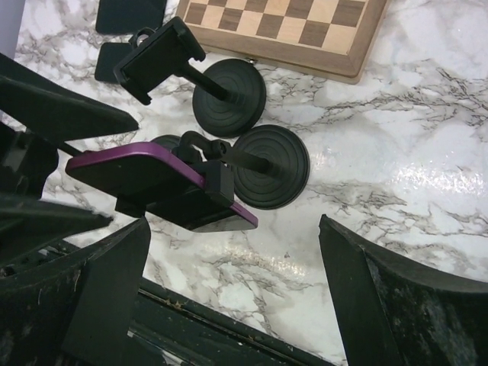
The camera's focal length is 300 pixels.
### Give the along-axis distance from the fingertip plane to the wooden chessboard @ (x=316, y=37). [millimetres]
287 millimetres more.

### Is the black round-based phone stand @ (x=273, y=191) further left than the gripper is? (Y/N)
N

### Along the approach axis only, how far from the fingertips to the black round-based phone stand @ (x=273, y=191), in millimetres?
Approximately 161 millimetres.

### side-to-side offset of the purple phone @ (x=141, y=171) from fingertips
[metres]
I'd say 0.053 metres to the left.

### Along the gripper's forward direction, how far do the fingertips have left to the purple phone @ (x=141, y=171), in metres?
About 0.035 metres, forward only.

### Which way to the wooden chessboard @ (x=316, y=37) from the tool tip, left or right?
Right, I think.

